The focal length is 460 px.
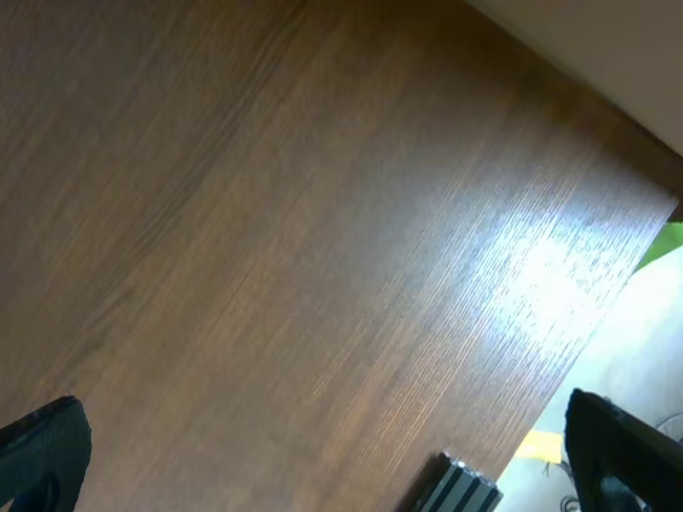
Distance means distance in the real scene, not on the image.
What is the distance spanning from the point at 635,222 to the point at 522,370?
0.18 meters

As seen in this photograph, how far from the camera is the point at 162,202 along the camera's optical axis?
1.284 feet

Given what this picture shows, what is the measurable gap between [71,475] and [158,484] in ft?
1.25

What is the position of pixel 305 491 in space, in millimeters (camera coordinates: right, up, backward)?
(-34, -219, -427)

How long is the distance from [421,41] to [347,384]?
0.32m

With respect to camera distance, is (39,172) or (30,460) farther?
(39,172)

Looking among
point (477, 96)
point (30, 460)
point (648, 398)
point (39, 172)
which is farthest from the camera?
point (648, 398)

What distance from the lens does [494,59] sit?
0.43m

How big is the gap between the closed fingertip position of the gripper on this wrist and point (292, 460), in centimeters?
36.5

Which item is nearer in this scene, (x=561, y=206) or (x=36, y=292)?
(x=36, y=292)

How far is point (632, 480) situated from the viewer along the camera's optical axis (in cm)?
7.4

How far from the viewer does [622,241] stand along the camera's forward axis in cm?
46.1

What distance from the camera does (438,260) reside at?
1.424ft

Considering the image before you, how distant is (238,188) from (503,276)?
258 millimetres

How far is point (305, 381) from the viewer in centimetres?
42.1

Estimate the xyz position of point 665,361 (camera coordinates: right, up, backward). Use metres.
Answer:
(0.885, -0.291, -1.323)

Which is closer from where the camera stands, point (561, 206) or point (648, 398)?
point (561, 206)

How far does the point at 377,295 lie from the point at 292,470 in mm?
180

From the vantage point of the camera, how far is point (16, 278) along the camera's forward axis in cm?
37.7

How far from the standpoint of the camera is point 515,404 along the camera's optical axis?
0.46 metres

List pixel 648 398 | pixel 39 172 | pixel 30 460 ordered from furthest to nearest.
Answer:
1. pixel 648 398
2. pixel 39 172
3. pixel 30 460

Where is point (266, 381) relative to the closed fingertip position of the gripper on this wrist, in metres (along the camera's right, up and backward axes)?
(-0.061, -0.080, -0.321)

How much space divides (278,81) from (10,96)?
0.746 ft

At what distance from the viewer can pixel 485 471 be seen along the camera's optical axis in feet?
1.49

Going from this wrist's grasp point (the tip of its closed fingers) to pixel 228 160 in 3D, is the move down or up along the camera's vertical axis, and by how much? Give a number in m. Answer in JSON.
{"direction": "up", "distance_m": 0.119}

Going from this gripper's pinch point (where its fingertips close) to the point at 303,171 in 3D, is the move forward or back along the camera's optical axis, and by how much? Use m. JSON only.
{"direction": "forward", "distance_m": 0.315}

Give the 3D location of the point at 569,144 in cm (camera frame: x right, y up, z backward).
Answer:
(21.4, 10.5, -44.7)
